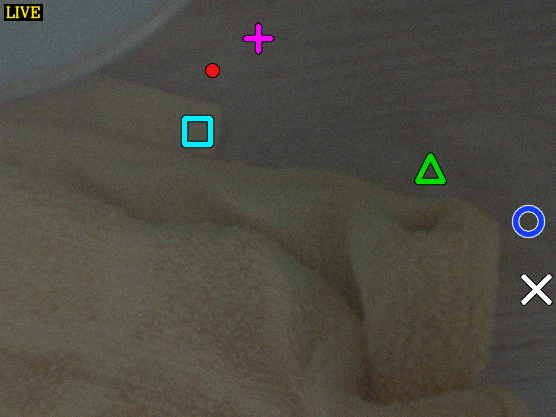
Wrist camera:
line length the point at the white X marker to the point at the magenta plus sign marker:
11.5 centimetres
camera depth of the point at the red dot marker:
17.0 centimetres
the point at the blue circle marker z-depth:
15.5 centimetres
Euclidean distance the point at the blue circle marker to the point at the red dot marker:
10.8 centimetres
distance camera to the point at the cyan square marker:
15.9 centimetres
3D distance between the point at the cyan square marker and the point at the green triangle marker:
7.2 centimetres
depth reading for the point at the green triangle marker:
15.9 centimetres
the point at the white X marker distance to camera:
15.6 centimetres
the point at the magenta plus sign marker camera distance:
16.6 centimetres
